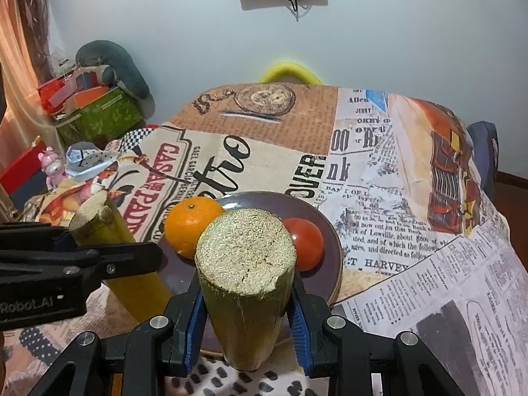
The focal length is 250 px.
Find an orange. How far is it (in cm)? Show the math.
Position in the image: (190, 216)
Edges: (172, 248), (206, 197)
Apparent size = √((206 - 172)² + (248 - 197)²) = 61 px
True size ≈ 6.2 cm
Distance = focal length × true size / apparent size = 250 × 6.2 / 61 = 25.4 cm
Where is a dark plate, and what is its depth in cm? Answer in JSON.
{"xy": [322, 281], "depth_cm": 20.4}
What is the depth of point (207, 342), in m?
0.18
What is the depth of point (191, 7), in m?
0.94
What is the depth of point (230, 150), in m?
0.42
